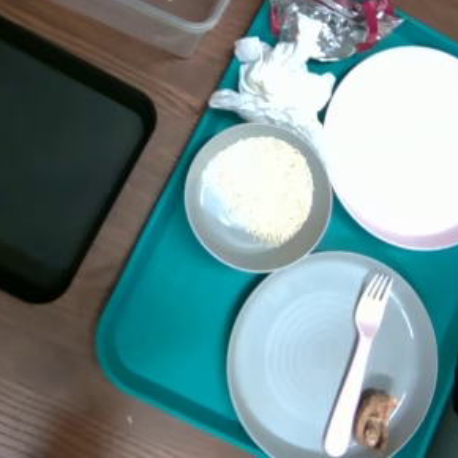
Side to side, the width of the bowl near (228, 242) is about 12.3 cm.
